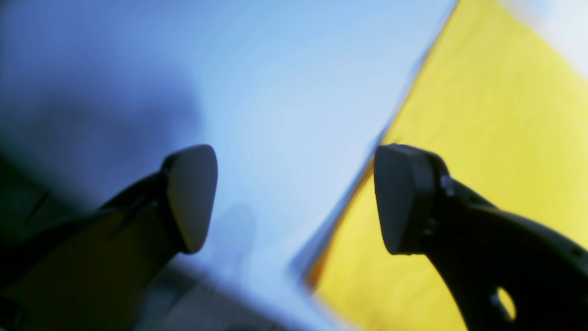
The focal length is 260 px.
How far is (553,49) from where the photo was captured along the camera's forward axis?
0.289m

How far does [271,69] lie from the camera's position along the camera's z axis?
0.894 feet

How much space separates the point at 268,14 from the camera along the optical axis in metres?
0.286

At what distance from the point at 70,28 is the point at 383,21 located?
0.337m

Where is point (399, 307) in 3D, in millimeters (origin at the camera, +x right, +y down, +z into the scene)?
(92, 124, 218)

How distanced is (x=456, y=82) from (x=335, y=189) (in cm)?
18.1

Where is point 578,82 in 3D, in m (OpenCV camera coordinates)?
(0.329, -0.095, 0.281)

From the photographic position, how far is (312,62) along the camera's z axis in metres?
0.276

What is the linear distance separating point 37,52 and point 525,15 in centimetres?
54.6

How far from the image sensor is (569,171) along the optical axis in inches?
10.12

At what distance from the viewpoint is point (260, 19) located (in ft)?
0.933

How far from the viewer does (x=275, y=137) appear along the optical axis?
256 millimetres

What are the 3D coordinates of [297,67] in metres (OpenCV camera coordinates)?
(0.003, -0.105, 0.274)

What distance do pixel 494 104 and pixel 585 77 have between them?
5.06 inches

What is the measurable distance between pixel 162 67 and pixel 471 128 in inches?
12.92

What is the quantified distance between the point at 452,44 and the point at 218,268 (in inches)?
13.39

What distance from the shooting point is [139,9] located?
27.8cm

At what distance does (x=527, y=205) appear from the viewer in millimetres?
246
